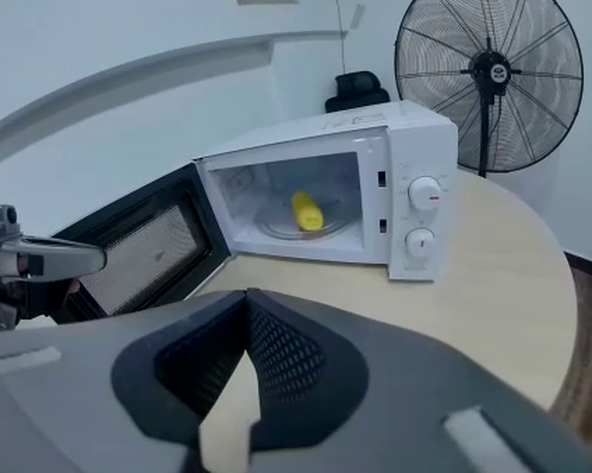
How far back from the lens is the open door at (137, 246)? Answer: 30.2 cm
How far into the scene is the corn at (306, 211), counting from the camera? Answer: 41.4 cm
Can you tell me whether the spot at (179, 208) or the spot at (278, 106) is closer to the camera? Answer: the spot at (179, 208)
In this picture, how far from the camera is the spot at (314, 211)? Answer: 41.2 cm
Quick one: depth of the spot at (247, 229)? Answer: 50.7 cm
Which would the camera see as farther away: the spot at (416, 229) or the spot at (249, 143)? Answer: the spot at (249, 143)
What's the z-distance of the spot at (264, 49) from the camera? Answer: 98.6 cm
